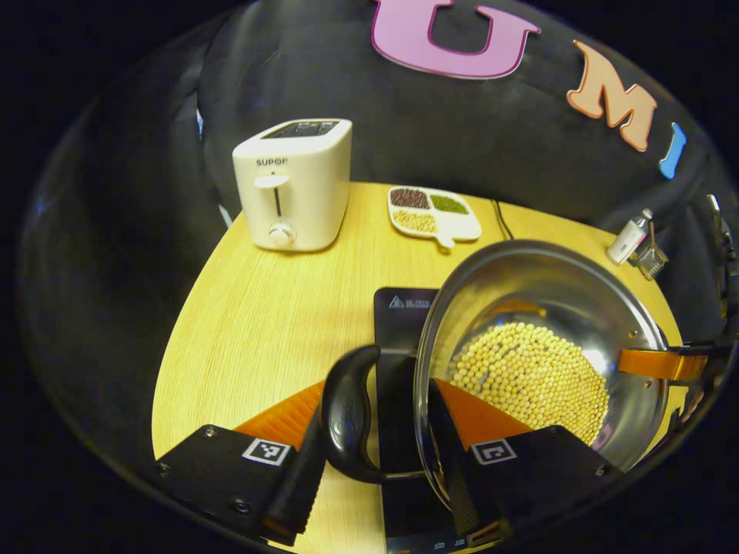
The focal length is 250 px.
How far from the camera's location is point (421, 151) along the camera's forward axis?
41.1cm

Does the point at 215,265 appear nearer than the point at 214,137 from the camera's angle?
Yes

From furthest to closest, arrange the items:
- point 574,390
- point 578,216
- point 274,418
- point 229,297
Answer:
point 578,216 → point 229,297 → point 574,390 → point 274,418

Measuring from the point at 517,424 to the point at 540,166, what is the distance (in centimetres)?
54.8

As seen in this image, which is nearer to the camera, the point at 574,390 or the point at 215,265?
the point at 574,390

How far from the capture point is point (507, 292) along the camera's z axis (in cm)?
19.6

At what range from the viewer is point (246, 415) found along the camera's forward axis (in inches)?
6.64

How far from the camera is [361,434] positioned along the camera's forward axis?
0.091 meters

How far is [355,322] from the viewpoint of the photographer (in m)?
0.251

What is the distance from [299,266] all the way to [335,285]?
56 mm

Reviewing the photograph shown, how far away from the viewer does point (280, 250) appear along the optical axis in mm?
314

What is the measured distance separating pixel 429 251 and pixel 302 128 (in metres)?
0.301

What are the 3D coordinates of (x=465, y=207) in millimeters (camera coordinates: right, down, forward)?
(177, -148, 417)

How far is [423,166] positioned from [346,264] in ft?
0.981

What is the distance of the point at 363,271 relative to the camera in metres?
0.302

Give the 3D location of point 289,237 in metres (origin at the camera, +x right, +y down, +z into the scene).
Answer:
(-0.098, -0.055, 0.286)

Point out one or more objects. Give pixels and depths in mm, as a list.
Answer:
- steel pot (543, 292): 199 mm
- dark induction cooktop (398, 308): 227 mm
- white toaster (293, 185): 236 mm
- wooden table (259, 323): 237 mm

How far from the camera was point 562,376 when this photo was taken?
166 millimetres
